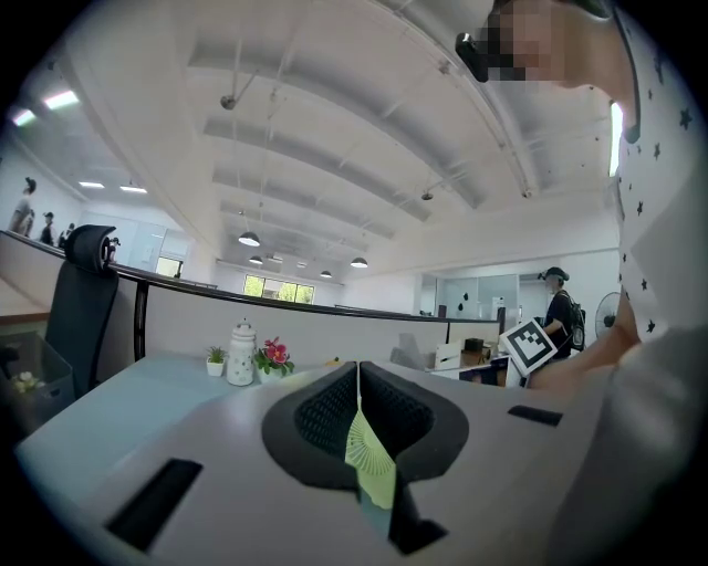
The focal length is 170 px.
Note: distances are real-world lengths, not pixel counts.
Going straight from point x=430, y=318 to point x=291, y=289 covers 5.01 meters.
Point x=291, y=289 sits 5.35 meters from the camera.
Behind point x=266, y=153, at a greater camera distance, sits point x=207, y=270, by 1.71 meters.
